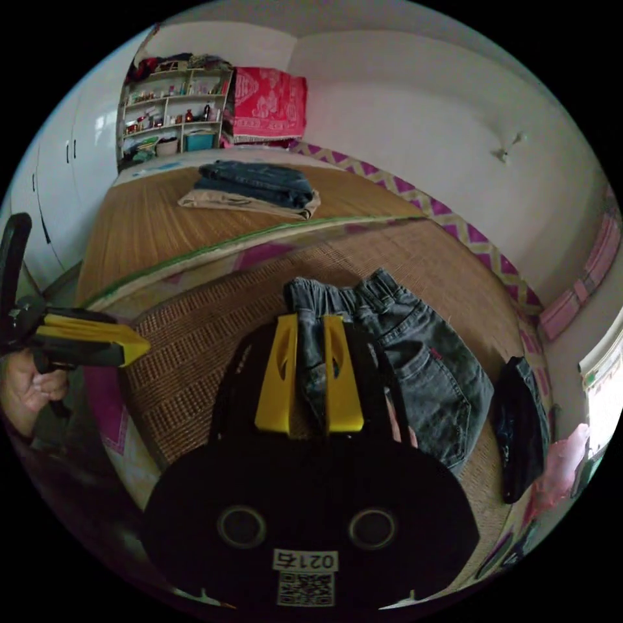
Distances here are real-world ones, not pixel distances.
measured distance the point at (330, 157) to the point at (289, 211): 207 cm
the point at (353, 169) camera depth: 171 cm
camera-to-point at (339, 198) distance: 86 cm
